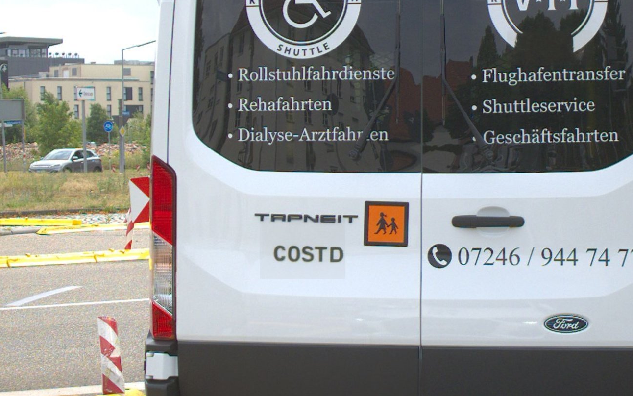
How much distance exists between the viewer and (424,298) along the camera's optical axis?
17.7 ft

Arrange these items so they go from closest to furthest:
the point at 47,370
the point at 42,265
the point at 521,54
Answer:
the point at 521,54 < the point at 47,370 < the point at 42,265

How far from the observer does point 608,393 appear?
17.5 feet

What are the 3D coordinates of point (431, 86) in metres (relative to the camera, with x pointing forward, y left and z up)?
(5.39, -0.37, 0.36)

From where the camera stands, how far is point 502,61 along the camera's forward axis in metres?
5.49

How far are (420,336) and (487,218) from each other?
1.42ft

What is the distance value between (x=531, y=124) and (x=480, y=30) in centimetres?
35

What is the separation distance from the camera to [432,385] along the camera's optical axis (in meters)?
5.37

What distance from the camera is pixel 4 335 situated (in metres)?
12.4

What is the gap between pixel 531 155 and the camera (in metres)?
5.39

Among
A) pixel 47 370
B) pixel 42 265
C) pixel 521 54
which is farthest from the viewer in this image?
pixel 42 265

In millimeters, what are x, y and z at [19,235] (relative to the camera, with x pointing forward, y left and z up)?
(22725, 4015, -503)

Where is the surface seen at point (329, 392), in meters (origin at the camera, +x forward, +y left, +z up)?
(5.50, -0.04, -0.63)

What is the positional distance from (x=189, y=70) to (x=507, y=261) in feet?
3.99

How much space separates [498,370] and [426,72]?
38.0 inches

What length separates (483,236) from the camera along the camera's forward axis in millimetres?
5335

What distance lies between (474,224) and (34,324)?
8307mm

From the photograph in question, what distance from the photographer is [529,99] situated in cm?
547

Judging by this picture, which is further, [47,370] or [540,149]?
[47,370]

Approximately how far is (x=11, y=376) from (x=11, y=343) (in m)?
1.50

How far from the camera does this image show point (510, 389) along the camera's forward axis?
533 cm

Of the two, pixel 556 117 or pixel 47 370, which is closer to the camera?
pixel 556 117

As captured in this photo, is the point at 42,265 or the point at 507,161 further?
the point at 42,265
